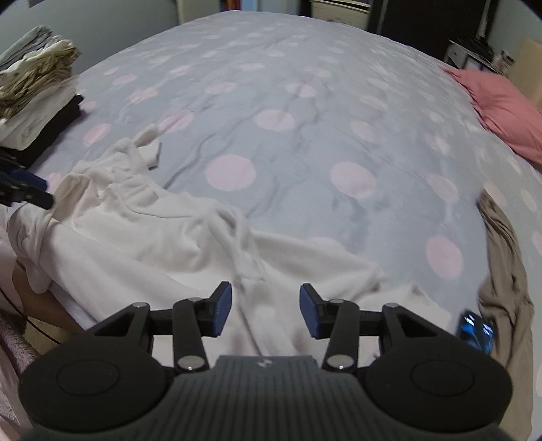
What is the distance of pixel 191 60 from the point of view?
62.3 cm

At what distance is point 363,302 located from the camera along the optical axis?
235 millimetres

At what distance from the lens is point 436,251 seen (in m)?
0.31

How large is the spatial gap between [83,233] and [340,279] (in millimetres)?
337

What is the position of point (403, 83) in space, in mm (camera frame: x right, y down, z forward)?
(438, -463, 635)

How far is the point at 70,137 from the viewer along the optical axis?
0.42 meters

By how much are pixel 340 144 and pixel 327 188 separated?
114 mm

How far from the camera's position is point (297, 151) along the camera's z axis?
39.4 centimetres

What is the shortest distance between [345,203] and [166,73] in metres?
0.59

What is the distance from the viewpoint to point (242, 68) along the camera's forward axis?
578mm

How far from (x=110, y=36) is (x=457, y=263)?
7.324 ft

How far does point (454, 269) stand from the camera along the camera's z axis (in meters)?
0.29

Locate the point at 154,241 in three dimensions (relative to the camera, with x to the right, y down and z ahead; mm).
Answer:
(-133, 16, 280)

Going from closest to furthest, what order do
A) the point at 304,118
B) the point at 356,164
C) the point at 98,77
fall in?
the point at 356,164 < the point at 304,118 < the point at 98,77

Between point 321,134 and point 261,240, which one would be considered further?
point 321,134

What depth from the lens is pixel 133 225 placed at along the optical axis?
0.29m

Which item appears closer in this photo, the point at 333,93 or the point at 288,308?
the point at 288,308

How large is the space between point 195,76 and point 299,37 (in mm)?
560

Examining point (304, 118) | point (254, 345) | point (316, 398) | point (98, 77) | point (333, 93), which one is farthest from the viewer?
point (98, 77)

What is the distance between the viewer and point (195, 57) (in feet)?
2.08

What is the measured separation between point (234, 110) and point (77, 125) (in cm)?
38.9

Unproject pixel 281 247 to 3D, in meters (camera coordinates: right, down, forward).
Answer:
(0.017, 0.023, 0.297)

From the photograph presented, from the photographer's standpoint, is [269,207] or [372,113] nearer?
[269,207]
